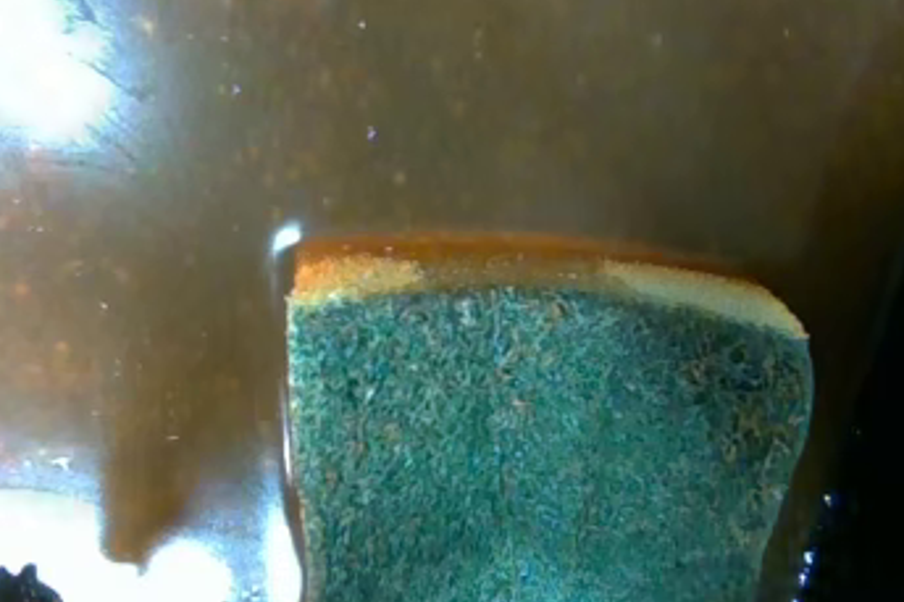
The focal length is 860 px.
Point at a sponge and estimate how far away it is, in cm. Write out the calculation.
Position in the image: (550, 387)
Endpoints: (304, 518), (774, 515)
Apparent size = √((774 - 304)² + (518 - 515)²) = 470 px
Real size ≈ 5.7 cm
Distance = focal length · real size / apparent size = 860 · 5.7 / 470 = 10.4 cm
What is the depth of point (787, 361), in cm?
10.0
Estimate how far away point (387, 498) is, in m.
0.099
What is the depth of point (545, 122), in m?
0.102
